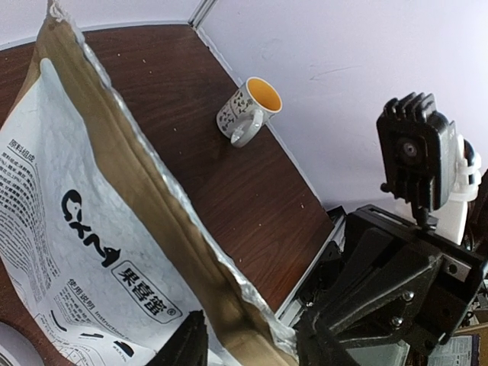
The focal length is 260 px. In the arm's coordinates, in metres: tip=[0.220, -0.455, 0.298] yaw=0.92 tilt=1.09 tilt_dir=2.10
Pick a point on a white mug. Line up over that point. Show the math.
White mug: pixel (255, 103)
Spot straight below the gripper: (233, 324)
Offset right in the image ≈ 0.115 m
Offset up in the image ≈ 0.356 m
Image right, in the arm's axes = (cos(yaw), sin(yaw)) = (cos(0.92), sin(0.92)) = (0.606, 0.796)
Image up, in the arm's axes = (-sin(yaw), cos(yaw)) = (-0.796, 0.606)
Move = offset right × image right + offset up × image up = 0.115 × (0.606, 0.796) + 0.356 × (-0.796, 0.606) = (-0.214, 0.307) m
Target = tip + move = (0.220, -0.455) + (-0.214, 0.307) = (0.006, -0.148) m
Length of the move = √((-0.214)² + 0.307²) = 0.374 m
Lined up already (within 0.02 m)? 0.374 ≥ 0.02, so no
